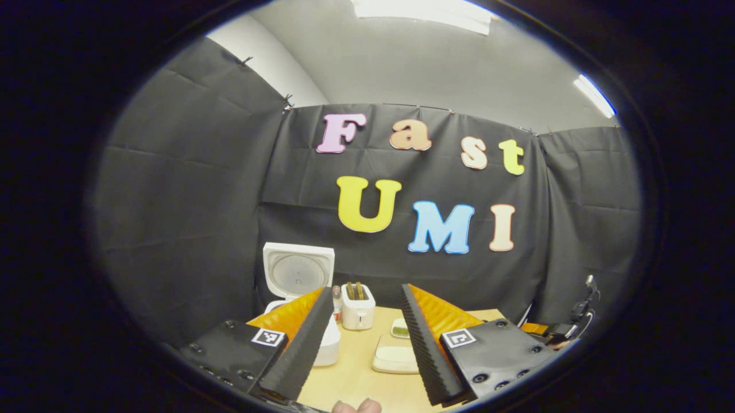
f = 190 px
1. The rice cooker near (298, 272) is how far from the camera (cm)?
59.4 cm.
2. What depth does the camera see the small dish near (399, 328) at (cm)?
66.2 cm.
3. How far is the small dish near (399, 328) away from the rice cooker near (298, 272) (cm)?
53.1 cm.
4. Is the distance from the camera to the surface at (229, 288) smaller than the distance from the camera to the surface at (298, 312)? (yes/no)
No.
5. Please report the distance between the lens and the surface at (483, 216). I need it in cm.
94.0 cm.
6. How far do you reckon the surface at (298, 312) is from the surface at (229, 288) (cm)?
107.0 cm.
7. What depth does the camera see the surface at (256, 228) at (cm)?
101.2 cm.
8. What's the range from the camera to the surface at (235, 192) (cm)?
83.8 cm.
